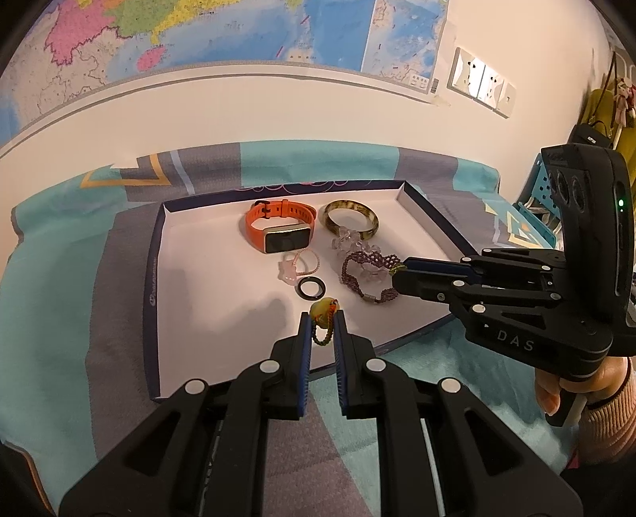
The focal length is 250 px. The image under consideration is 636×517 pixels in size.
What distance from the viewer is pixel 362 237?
24.2 centimetres

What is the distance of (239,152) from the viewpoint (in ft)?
0.920

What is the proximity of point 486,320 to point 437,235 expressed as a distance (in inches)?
7.61

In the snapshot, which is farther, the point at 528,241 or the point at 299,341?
the point at 528,241

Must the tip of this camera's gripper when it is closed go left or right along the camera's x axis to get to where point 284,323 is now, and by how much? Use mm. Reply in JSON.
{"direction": "left", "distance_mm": 26}

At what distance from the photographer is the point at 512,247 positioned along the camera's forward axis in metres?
0.293

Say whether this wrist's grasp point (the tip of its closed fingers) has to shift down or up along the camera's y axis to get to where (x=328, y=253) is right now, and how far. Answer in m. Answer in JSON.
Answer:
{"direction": "up", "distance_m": 0.037}

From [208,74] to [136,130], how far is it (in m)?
0.115

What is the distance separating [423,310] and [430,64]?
1.237 feet

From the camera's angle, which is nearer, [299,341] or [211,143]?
[299,341]

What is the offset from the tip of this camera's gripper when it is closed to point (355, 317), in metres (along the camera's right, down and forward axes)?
(0.027, 0.012, 0.054)

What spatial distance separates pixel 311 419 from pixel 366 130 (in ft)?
1.220

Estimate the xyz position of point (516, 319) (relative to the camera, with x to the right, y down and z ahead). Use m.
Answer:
(0.095, 0.031, 0.088)

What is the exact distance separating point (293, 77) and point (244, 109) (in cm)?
7.5

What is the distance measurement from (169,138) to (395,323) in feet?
1.085

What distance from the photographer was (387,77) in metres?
0.281

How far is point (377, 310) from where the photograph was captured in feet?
0.628

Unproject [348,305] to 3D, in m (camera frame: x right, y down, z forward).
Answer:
(0.022, 0.039, 0.191)

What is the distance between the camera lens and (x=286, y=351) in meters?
0.091

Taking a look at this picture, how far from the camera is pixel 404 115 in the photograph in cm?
33.6

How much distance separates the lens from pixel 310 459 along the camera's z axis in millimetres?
108

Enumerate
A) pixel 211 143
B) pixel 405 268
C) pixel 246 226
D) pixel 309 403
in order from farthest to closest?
1. pixel 211 143
2. pixel 246 226
3. pixel 405 268
4. pixel 309 403

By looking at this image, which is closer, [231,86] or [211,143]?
[231,86]

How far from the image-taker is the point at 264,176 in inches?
12.31

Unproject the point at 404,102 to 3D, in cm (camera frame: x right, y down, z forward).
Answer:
(13.4, -24.6, 31.8)

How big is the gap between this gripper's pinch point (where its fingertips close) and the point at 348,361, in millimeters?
49

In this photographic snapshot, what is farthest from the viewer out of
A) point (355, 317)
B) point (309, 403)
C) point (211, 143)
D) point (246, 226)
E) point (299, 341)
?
point (211, 143)
